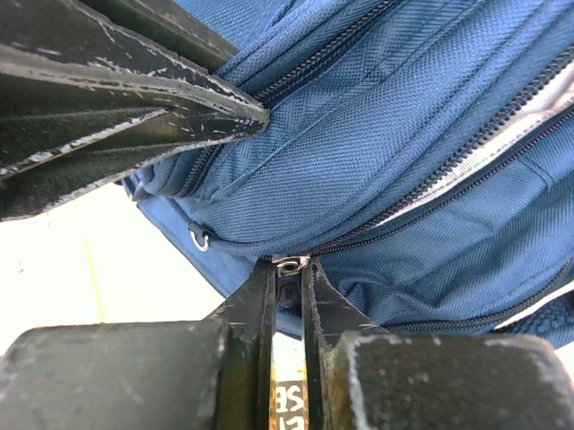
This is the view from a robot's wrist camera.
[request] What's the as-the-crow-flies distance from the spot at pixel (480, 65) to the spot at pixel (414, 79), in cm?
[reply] 1.8
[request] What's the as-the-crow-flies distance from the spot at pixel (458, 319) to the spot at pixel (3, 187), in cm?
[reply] 15.9
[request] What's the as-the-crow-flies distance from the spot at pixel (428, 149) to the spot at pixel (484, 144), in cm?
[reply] 2.2
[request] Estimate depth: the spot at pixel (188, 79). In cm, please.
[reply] 9.0
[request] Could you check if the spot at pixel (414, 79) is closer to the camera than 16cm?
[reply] yes
